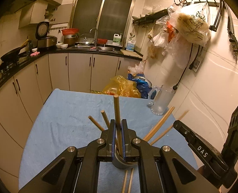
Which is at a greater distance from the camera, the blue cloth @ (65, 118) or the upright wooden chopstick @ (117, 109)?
blue cloth
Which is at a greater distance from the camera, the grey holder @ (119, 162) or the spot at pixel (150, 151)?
grey holder @ (119, 162)
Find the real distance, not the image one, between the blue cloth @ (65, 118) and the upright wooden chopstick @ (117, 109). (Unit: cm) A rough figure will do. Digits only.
33
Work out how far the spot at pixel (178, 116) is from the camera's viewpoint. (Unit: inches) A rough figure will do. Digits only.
23
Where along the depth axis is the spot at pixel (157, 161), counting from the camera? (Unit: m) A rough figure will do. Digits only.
0.06
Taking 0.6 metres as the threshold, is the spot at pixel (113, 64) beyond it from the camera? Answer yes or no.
yes
